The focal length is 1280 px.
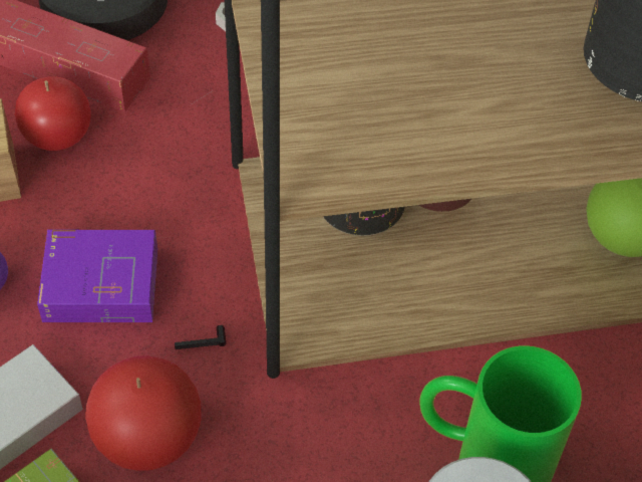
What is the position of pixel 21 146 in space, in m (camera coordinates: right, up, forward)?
(-0.257, 0.081, 1.110)

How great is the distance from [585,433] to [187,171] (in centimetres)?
39.8

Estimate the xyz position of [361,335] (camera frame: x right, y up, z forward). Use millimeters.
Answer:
(32, -74, 998)

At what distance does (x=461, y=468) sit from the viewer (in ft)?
2.669

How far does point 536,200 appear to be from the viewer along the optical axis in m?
1.081

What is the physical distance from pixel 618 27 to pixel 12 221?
20.29 inches

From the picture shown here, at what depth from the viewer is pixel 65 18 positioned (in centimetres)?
114.6

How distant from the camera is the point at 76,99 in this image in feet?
3.532

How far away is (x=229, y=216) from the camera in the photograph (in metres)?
1.071

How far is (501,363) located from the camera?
0.877 m

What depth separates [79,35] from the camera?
44.64 inches

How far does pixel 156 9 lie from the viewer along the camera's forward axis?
1185mm

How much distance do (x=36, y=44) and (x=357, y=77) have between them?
1.187 ft

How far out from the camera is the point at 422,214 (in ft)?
3.508

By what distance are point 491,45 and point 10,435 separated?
1.450ft

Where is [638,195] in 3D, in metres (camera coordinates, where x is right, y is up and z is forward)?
(0.249, 0.036, 1.000)

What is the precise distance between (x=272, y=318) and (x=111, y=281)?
155 mm

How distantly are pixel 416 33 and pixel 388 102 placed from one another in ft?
0.233
